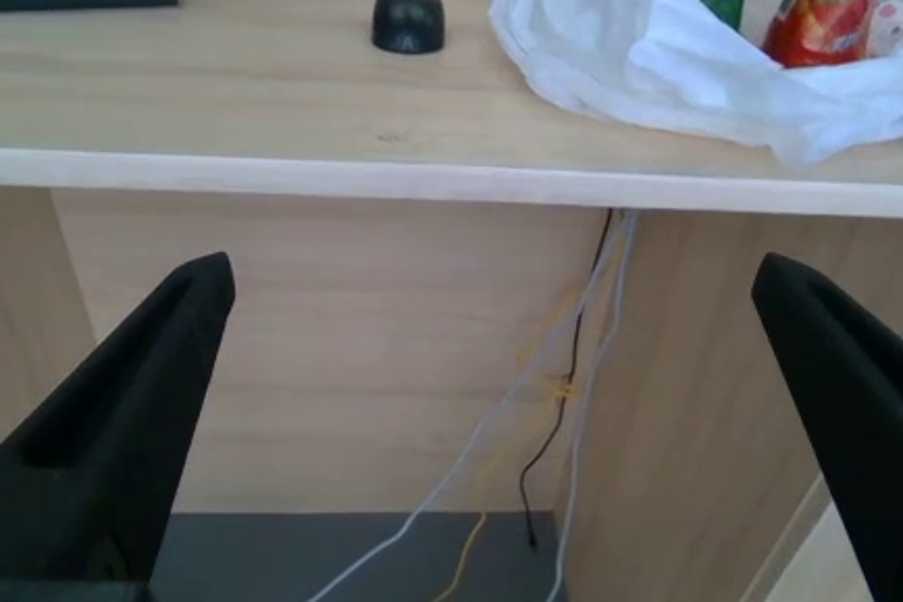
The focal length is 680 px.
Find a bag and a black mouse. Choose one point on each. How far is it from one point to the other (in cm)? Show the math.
Bag: pixel (604, 40), depth: about 35.8 cm
Black mouse: pixel (410, 9), depth: about 45.7 cm
Offset across the image: about 12.4 cm
Depth offset = 45.7 - 35.8 = 9.9 cm
Distance = sqrt(offset across the image^2 + depth offset^2) = sqrt(12.4^2 + 9.9^2) = 15.9 cm
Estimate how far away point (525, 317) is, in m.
0.988
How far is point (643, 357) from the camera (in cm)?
84.7
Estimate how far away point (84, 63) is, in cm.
40.9
